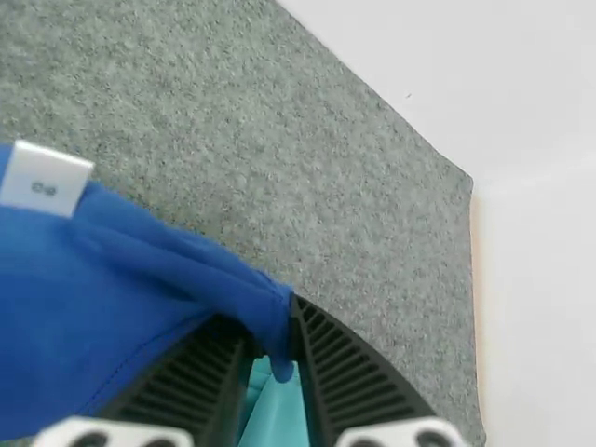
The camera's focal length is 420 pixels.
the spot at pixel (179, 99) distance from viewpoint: 26.7 cm
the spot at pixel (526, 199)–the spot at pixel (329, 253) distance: 28.9 cm
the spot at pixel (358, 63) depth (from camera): 41.4 cm
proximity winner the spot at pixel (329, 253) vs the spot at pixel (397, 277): The spot at pixel (329, 253)
